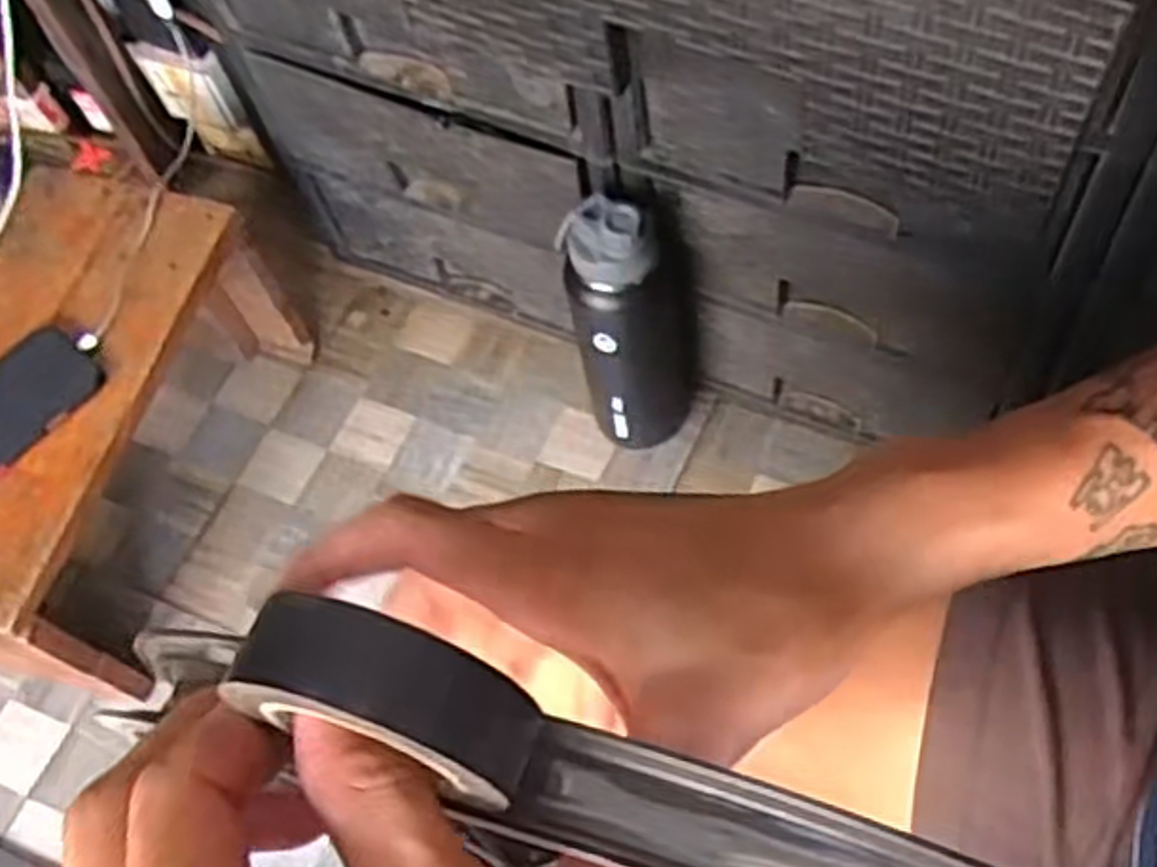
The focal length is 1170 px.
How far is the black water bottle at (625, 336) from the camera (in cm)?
102.6
